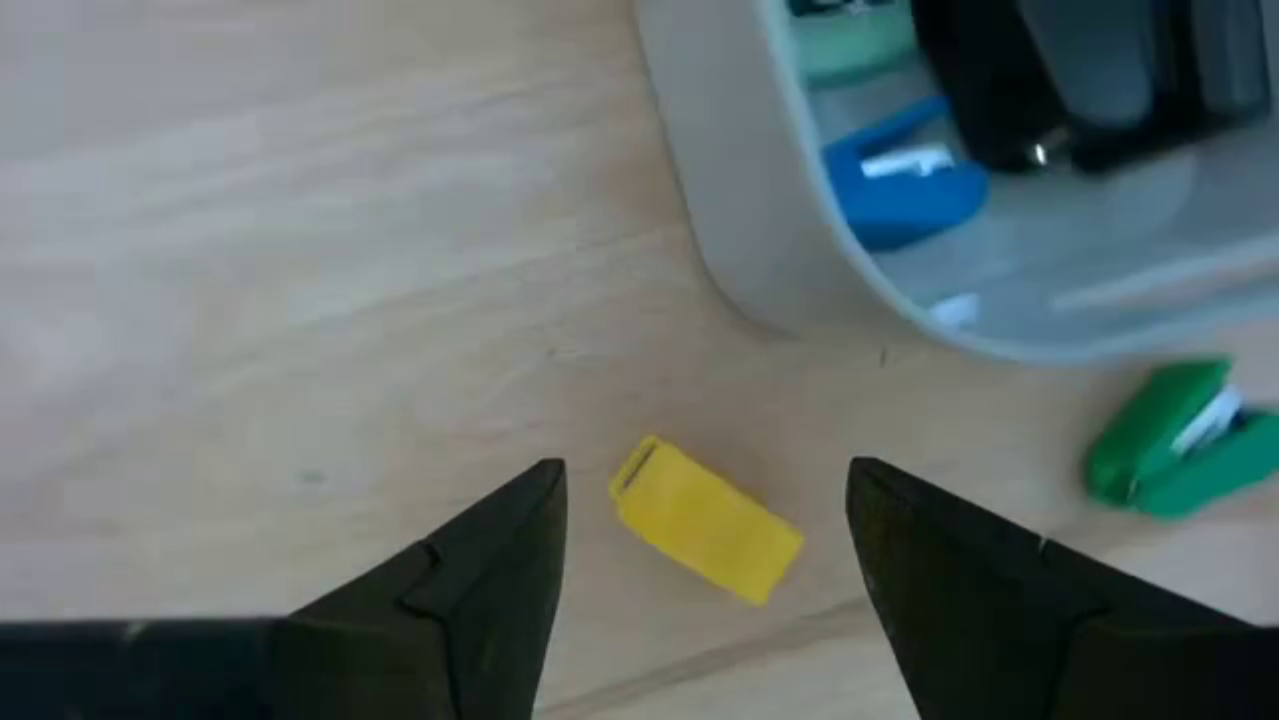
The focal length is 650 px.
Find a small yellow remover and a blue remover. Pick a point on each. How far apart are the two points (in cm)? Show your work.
Small yellow remover: at (704, 523), depth ≈ 12.8 cm
Blue remover: at (904, 185), depth ≈ 12.8 cm
Offset in the image plane ≈ 7.8 cm
Depth offset = 12.8 − 12.8 = 0.0 cm
Distance = √(offset in the image plane² + depth offset²) = √(7.8² + 0.0²) = 7.8 cm
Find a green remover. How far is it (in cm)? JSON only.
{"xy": [1184, 435], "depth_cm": 14.5}
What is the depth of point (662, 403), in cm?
14.7
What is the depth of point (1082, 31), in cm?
11.9
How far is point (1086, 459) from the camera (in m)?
0.158
